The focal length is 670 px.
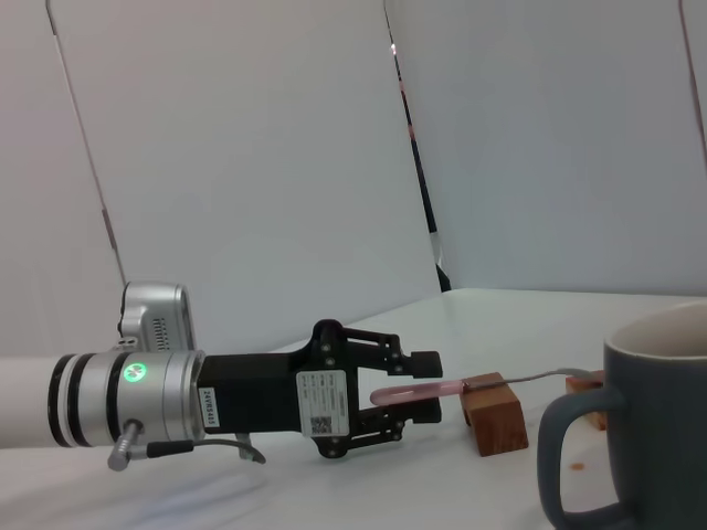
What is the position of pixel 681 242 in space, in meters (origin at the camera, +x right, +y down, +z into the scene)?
(0.310, -0.023, 0.654)

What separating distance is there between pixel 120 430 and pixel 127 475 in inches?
5.81

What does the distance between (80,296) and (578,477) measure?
593 millimetres

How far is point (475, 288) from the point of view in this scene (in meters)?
0.939

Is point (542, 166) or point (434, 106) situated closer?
point (542, 166)

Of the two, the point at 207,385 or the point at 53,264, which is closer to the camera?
the point at 207,385

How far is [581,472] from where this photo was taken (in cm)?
35.7

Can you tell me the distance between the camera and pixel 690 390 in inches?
9.36

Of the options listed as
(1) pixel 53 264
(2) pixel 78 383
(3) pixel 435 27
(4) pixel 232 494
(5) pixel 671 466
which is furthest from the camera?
(3) pixel 435 27

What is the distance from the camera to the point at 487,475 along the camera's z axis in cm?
37.6

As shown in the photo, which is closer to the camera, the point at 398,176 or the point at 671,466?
the point at 671,466

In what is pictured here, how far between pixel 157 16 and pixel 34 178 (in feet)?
0.767

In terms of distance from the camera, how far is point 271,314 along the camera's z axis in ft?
2.790

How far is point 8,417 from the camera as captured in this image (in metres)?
0.373

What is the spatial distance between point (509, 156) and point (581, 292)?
0.182m

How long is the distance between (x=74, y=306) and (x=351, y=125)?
0.411 m

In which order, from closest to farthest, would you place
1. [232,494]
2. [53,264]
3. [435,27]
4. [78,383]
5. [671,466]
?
[671,466] < [78,383] < [232,494] < [53,264] < [435,27]

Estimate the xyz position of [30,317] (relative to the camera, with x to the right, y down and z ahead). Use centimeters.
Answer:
(-36.0, 5.6, 73.5)

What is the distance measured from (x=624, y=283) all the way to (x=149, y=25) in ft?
1.992

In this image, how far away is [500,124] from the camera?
807 mm

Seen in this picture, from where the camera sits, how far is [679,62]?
0.608m

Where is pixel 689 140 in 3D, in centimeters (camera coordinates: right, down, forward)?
(30.1, -11.5, 61.9)

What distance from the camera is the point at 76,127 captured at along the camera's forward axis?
75.1 cm
